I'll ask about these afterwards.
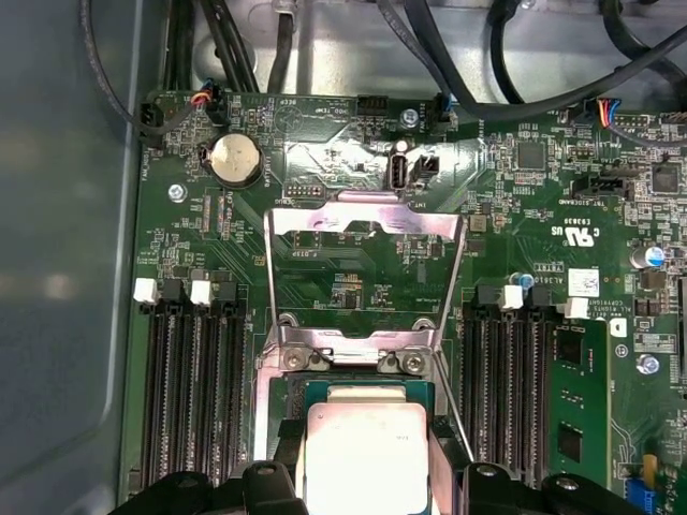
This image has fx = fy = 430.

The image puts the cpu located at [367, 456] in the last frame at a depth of 14.0 centimetres.
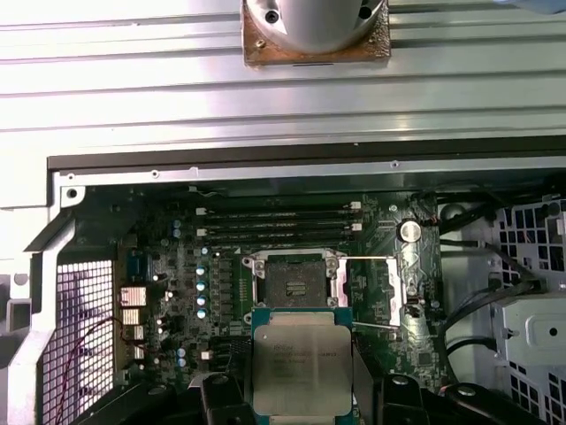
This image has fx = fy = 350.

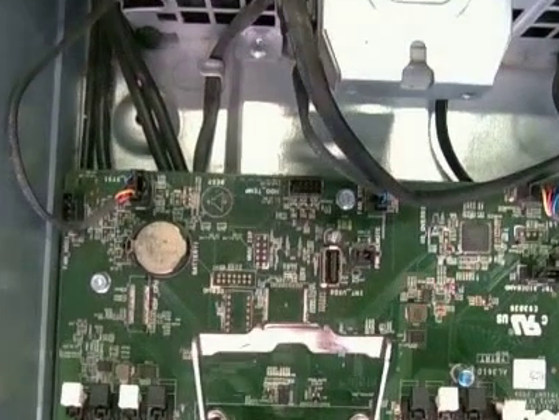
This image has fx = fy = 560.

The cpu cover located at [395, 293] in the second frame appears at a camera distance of 29.7 centimetres.
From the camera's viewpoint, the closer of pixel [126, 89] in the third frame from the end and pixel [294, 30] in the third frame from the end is pixel [126, 89] in the third frame from the end.
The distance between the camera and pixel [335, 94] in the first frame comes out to 19.3 centimetres.
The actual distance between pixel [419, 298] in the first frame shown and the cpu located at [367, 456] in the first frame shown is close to 6.3 centimetres.
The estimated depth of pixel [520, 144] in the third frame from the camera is 23.8 centimetres.
